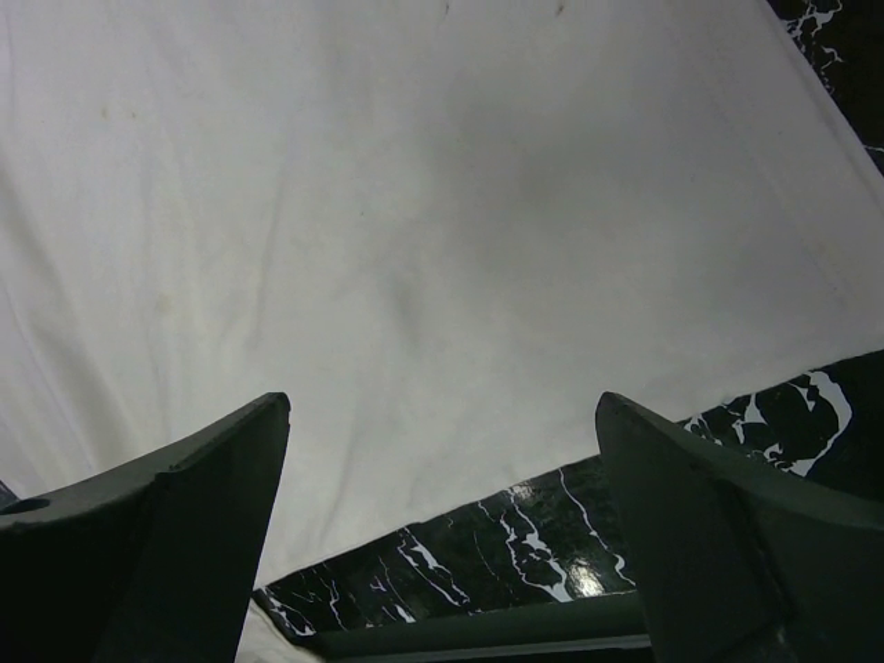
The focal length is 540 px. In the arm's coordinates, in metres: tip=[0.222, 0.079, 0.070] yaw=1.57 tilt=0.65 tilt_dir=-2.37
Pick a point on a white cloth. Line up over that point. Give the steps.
White cloth: pixel (444, 221)
Spot straight below the gripper: (519, 330)
Gap right in the image: about -0.029 m
Gap up in the image: about 0.038 m
Image right, in the arm's axes = (cos(yaw), sin(yaw)) = (cos(1.57), sin(1.57)) = (0.001, 1.000)
Image up, in the arm's axes = (-sin(yaw), cos(yaw)) = (-1.000, 0.001)
Move = gap right * image right + gap up * image up = -0.029 * (0.001, 1.000) + 0.038 * (-1.000, 0.001) = (-0.038, -0.029) m
New position = tip + move = (0.222, 0.079) + (-0.038, -0.029) = (0.184, 0.050) m
Length of the move = sqrt((-0.038)^2 + (-0.029)^2) = 0.048 m
Lined up before moving (within 0.02 m)? 0.048 >= 0.02, so no
